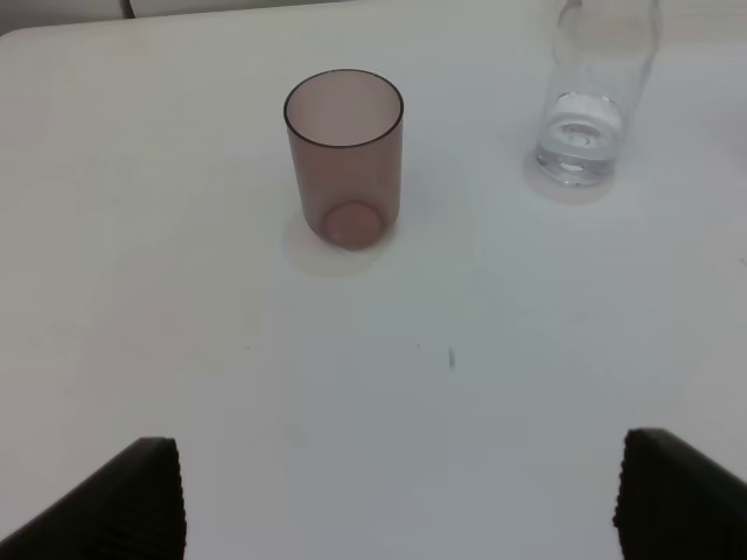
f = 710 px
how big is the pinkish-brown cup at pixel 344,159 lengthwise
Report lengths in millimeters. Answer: 112
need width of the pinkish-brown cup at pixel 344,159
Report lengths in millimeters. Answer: 67
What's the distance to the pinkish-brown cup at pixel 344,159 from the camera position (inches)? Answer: 16.0
